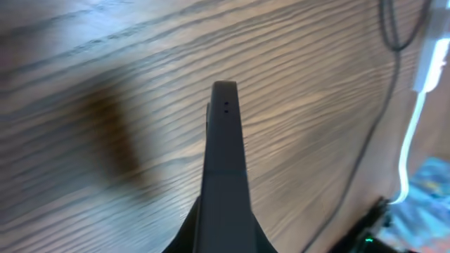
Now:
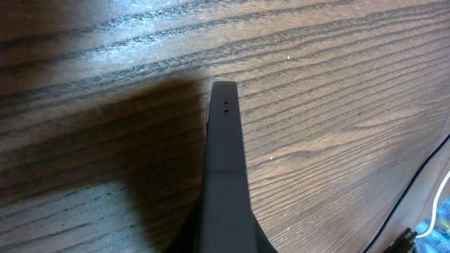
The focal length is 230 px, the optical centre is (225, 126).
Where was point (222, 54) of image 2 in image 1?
[38, 108]
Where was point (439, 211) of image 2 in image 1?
[423, 174]
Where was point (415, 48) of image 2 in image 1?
[282, 47]
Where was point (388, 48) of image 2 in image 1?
[243, 56]
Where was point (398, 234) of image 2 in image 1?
[369, 203]
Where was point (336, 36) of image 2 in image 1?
[165, 63]
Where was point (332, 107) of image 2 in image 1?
[194, 118]
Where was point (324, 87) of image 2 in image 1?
[174, 104]
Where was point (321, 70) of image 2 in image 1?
[162, 93]
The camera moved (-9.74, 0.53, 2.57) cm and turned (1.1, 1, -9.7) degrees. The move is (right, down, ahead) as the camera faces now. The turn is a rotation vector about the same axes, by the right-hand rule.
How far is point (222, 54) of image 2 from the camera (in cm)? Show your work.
Match in image 1: (38, 108)
Lens distortion: small
Without the rotation = (38, 108) rotated by (-1.1, -1, 9.7) degrees = (37, 80)
Parallax in x = 37 - 222 = -185 px
Pixels from centre = 37 - 225 = -188 px
Depth = (focal length · move right - pixels from centre · move ahead) / parallax = (230 · (-9.74) - (-188) · 2.57) / (-185) = (-2240.2 - (-483.16)) / (-185) = -1757.04 / (-185) = 9.5 cm
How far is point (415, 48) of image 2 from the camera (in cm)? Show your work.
Match in image 1: (282, 47)
Lens distortion: small
Without the rotation = (282, 47) rotated by (-1.1, -1, 9.7) degrees = (289, 62)
Parallax in x = 289 - 415 = -126 px
Pixels from centre = 289 - 225 = 64 px
Depth = (focal length · move right - pixels from centre · move ahead) / parallax = (230 · (-9.74) - 64 · 2.57) / (-126) = (-2240.2 - 164.48) / (-126) = -2404.68 / (-126) = 19.1 cm
